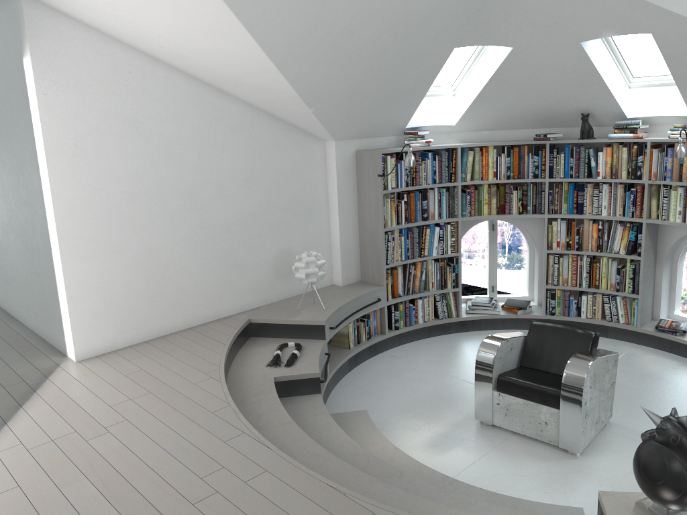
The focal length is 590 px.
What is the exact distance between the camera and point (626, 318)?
6077 mm

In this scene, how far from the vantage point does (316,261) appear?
17.5 ft

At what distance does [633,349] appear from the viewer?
589cm

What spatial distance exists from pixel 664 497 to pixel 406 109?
408 centimetres

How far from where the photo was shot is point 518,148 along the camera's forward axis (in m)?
6.21

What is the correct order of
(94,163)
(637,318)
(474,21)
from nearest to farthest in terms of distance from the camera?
(94,163) → (474,21) → (637,318)

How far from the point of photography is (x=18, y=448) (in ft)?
10.8

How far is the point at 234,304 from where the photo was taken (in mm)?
5368

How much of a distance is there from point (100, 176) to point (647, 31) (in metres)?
4.33

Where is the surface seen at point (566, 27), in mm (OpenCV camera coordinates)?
(1848, -1756, 4927)

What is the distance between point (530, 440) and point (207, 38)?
143 inches

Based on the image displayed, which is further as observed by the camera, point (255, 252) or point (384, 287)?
point (384, 287)

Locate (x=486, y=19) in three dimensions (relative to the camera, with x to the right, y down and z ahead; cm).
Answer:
(114, -177, 477)

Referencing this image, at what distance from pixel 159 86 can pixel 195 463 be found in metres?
2.92

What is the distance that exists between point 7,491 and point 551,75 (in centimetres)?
523

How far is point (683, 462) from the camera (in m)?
2.52

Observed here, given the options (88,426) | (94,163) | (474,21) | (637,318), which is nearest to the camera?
(88,426)

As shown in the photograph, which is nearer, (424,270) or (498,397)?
(498,397)

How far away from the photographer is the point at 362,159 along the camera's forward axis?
5.94 meters

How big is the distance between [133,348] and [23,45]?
2.32 metres

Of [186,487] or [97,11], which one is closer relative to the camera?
[186,487]

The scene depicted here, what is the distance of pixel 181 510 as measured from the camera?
8.81 feet

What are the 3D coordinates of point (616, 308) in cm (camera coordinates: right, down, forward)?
(282, 71, 614)
